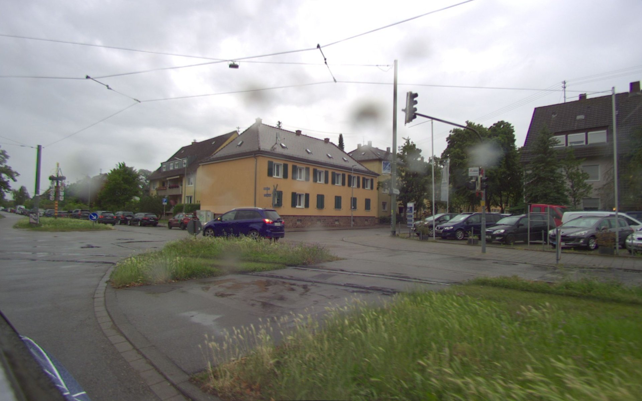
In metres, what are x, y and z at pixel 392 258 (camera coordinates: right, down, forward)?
(2.66, 1.99, 11.55)

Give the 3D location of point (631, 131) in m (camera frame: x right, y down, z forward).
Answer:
(27.30, -5.68, 28.88)

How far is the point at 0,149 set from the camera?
57858mm

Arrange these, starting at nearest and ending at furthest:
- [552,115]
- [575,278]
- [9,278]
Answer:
[9,278]
[575,278]
[552,115]

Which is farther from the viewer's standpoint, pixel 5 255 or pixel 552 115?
pixel 552 115

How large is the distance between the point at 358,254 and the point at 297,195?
22.2 meters

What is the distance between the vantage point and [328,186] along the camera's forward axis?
3732 centimetres

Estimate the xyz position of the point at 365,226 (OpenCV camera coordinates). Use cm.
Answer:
(632, 333, 4276)

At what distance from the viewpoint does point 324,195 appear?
36.8 m

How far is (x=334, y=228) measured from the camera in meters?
36.1

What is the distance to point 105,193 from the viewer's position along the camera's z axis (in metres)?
53.3

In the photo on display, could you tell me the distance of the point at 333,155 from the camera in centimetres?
4216

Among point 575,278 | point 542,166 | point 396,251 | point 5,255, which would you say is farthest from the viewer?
point 542,166

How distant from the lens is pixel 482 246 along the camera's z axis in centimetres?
1683

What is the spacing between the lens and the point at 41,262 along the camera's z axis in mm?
9274

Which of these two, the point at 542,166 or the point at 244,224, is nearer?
the point at 244,224

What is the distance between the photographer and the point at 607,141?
1153 inches

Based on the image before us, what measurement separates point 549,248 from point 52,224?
35.4m

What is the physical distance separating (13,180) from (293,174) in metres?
56.3

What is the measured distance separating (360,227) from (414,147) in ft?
44.0

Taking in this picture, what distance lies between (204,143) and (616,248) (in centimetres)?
5361

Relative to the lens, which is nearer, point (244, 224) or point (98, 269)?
point (98, 269)

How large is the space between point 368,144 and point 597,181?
108ft
